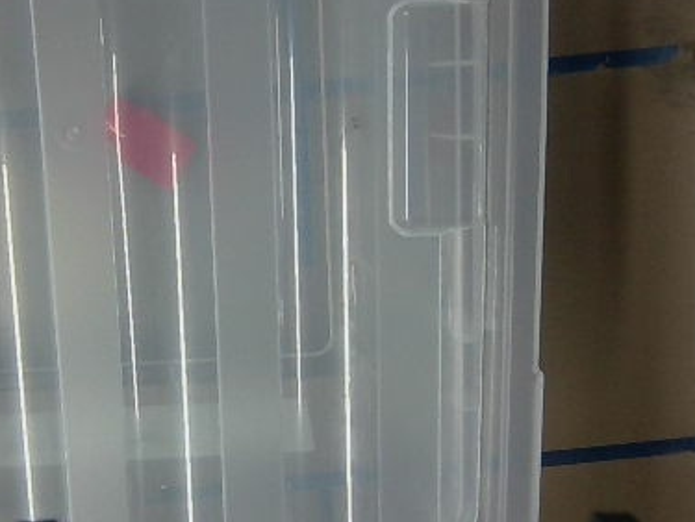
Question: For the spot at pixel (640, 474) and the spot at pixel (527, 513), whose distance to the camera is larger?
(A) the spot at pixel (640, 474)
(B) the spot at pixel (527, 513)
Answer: A

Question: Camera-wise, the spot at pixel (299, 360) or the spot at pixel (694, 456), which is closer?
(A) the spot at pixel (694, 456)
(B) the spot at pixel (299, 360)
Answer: B

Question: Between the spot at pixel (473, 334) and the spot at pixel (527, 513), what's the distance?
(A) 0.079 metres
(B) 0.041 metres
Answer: A

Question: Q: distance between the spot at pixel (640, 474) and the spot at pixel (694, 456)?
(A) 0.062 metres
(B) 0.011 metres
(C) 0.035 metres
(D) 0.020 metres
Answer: C

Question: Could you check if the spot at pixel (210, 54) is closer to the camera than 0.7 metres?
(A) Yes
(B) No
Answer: A

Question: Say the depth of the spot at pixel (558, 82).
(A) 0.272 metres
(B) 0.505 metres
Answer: B

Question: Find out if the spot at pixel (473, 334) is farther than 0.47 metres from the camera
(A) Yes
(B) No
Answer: B

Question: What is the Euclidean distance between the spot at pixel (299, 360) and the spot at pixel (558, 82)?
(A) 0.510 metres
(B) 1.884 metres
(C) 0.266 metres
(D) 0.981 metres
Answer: C

